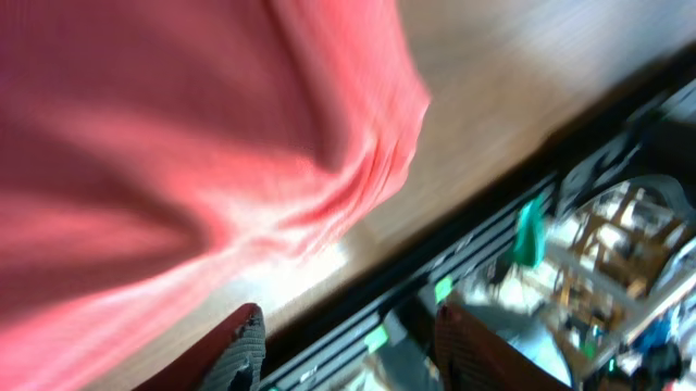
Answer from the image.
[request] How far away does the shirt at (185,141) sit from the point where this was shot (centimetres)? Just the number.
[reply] 13.6
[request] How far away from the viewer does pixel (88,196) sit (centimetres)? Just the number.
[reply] 12.8
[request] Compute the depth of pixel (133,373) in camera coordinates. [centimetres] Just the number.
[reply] 18.4
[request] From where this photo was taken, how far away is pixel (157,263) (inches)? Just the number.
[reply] 6.1
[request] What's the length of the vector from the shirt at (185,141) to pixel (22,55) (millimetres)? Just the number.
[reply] 50
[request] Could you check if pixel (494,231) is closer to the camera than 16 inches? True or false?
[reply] true
